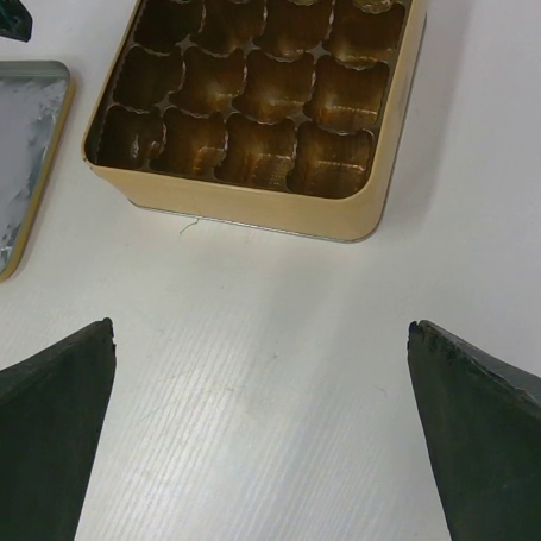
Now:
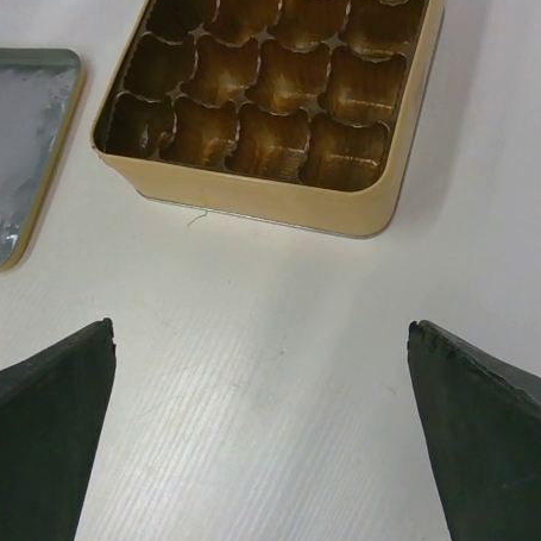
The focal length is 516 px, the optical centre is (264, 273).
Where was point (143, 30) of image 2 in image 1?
[131, 42]
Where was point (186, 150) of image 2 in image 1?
[176, 159]
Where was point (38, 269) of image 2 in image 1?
[33, 279]
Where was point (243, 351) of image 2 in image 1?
[237, 356]
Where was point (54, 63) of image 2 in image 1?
[43, 75]
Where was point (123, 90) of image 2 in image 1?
[112, 103]
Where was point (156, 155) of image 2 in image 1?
[146, 165]
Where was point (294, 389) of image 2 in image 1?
[287, 392]
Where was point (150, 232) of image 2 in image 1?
[143, 240]
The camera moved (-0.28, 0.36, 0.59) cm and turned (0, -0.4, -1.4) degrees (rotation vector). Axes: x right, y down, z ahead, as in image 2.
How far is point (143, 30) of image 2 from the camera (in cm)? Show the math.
Match in image 1: (131, 42)
Lens distortion: small
Corrected for the turn = (131, 42) rotated by (0, 0.4, 1.4) degrees = (141, 39)
Shift in y = 39 − 30 = 9 px, too small to triangulate
Depth by eye ≈ 32.6 cm
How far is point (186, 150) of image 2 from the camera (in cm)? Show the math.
Match in image 1: (176, 159)
Lens distortion: small
Corrected for the turn = (176, 159) rotated by (0, 0.4, 1.4) degrees = (183, 157)
Shift in y = 157 − 150 = 7 px, too small to triangulate
Depth by eye ≈ 31.6 cm
